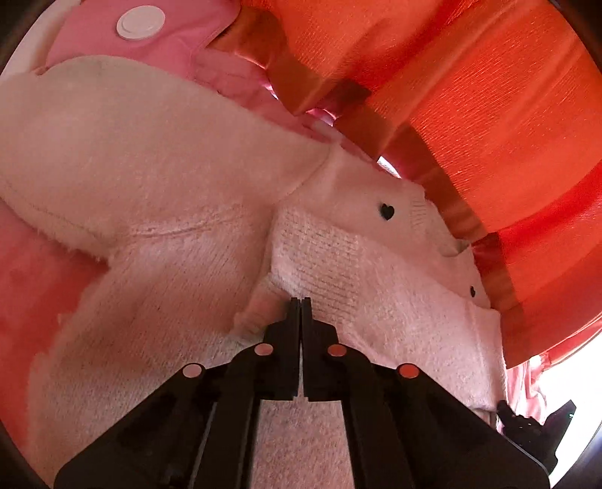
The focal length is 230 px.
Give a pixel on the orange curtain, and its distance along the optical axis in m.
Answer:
[470,113], 0.194 m

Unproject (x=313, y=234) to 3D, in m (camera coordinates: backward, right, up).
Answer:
(-0.148, 0.009, 0.008)

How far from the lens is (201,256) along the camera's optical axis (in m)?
0.113

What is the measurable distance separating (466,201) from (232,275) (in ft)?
1.143

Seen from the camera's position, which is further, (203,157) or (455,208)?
(455,208)

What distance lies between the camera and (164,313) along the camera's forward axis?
9.0 centimetres

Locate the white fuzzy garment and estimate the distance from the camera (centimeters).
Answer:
[181,240], 11.1 centimeters

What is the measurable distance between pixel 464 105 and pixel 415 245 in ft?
0.643

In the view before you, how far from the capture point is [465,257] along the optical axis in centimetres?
29.9

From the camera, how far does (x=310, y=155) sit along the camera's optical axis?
0.736ft

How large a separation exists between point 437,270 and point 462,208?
13.0 cm

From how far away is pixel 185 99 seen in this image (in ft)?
0.547

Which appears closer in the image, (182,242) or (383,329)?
(182,242)

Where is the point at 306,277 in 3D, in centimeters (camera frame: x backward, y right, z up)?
(-13.7, 0.4, -1.7)

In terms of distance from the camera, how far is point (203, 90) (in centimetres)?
17.9

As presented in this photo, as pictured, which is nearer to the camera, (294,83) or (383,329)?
(383,329)

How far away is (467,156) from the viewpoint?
0.778ft

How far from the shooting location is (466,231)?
31.9 centimetres

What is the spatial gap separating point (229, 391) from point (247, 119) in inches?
8.98
